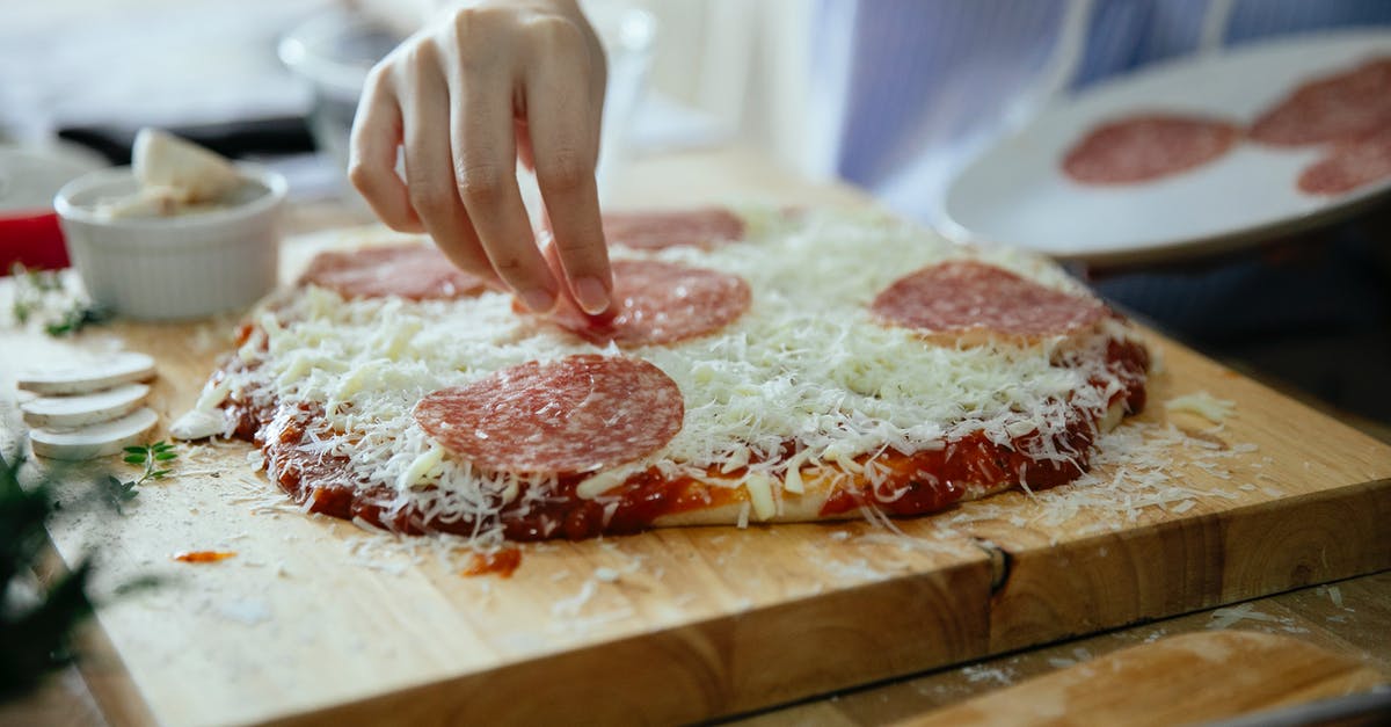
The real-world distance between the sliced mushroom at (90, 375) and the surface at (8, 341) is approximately 6.3cm.
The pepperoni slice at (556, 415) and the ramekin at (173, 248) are 18.5cm apart.
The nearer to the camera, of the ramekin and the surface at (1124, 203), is the ramekin.
